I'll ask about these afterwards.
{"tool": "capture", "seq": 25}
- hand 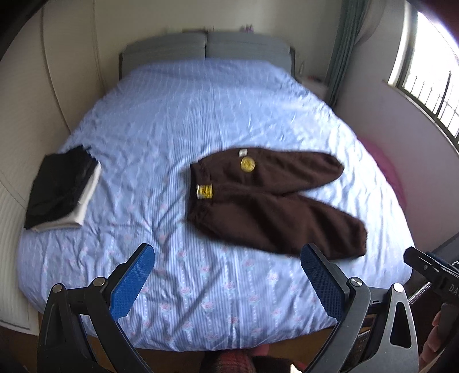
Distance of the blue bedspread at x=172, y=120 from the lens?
It's about 0.686 meters away.
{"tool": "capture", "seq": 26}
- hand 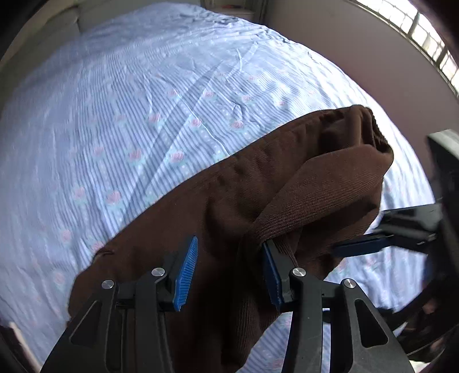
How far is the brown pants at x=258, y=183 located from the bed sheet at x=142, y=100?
I'd say 0.234 meters.
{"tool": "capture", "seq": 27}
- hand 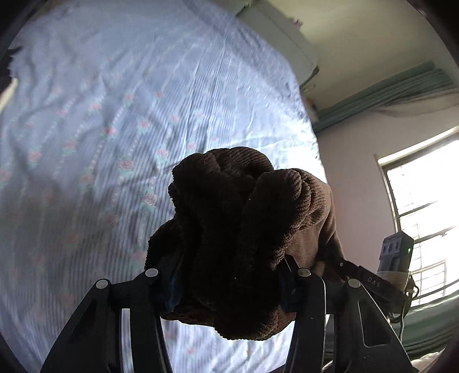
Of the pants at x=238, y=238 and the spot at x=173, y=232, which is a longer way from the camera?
My answer is the spot at x=173, y=232.
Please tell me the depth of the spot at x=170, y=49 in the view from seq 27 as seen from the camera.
About 0.380 meters from the camera.
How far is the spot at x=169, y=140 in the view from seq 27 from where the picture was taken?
The depth is 0.308 meters.
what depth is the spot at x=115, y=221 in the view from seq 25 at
The spot at x=115, y=221 in the view from seq 25 sits about 0.414 meters away.
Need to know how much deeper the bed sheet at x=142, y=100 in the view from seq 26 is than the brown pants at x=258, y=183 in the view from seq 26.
The bed sheet at x=142, y=100 in the view from seq 26 is farther by 0.051 meters.
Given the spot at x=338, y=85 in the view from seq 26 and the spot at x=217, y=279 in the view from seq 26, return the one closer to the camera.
Looks like the spot at x=217, y=279 in the view from seq 26.
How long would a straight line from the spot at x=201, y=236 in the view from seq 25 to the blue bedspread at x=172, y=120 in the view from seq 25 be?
I get 0.528 meters.
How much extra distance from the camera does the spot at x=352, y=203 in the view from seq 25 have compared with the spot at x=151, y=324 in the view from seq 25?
Depth difference is 0.207 meters.
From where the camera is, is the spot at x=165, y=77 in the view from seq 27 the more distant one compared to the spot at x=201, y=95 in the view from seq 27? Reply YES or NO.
NO
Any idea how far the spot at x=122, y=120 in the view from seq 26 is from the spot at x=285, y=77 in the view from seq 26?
Around 0.326 meters, point to point.
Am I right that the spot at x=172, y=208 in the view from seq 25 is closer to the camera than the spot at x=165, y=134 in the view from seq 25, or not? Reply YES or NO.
YES
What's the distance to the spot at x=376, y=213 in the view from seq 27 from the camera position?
I'd say 1.143 meters.
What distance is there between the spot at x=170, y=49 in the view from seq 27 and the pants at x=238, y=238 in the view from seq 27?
It comes to 0.575 meters.
